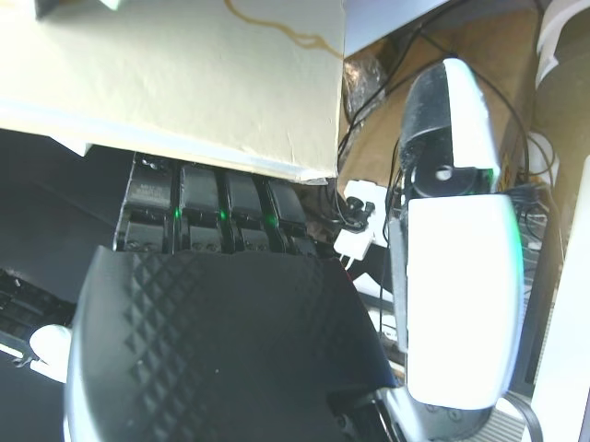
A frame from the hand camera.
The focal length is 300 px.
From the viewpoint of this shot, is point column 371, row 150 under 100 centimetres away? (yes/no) Yes
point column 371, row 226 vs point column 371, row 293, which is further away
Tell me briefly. point column 371, row 293
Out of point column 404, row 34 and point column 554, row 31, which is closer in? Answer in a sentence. That would be point column 554, row 31.
